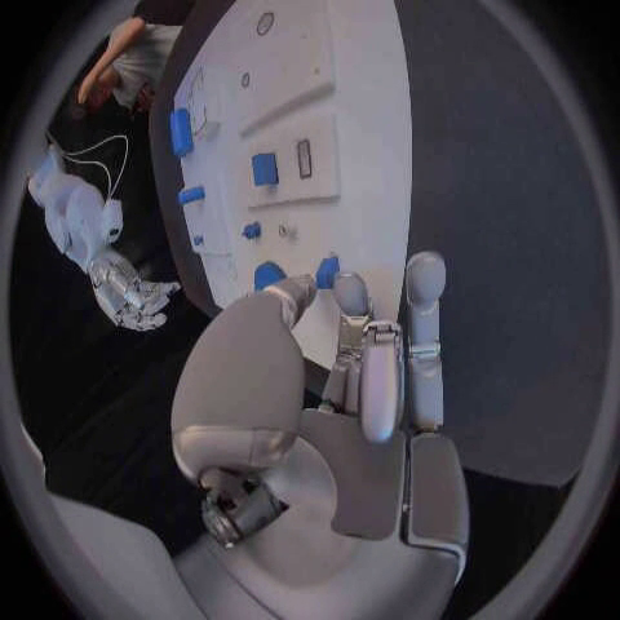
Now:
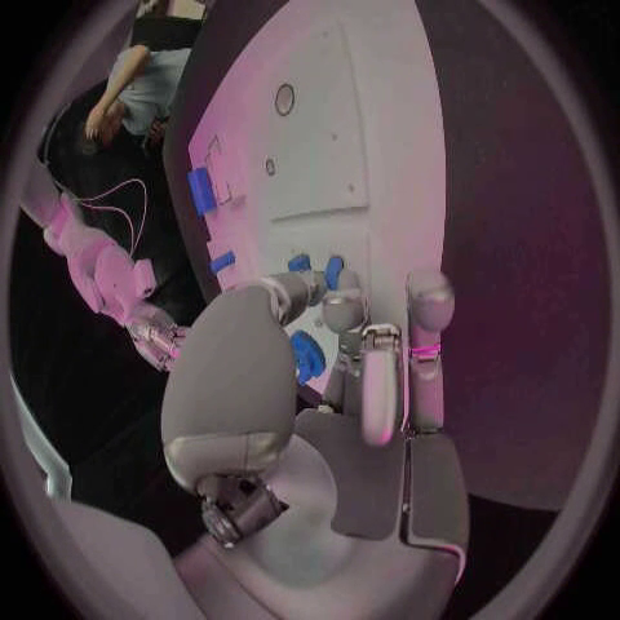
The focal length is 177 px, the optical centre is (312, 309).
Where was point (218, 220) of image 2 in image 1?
[193, 160]
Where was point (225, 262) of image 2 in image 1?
[194, 196]
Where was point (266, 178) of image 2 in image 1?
[241, 92]
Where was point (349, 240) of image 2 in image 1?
[314, 124]
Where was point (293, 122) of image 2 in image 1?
[270, 37]
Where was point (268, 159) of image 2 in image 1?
[244, 74]
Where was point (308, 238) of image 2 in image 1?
[274, 138]
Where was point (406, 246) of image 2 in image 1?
[372, 116]
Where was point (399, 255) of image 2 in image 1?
[366, 127]
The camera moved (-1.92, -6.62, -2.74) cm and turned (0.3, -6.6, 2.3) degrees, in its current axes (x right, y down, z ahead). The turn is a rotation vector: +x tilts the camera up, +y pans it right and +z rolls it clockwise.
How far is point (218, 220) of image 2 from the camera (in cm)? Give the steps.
Same point in image 1: (193, 160)
Lens distortion: too large to triangulate
Estimated depth ≈ 26.3 cm
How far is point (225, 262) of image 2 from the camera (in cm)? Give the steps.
Same point in image 1: (194, 196)
Lens distortion: too large to triangulate
Estimated depth ≈ 24.3 cm
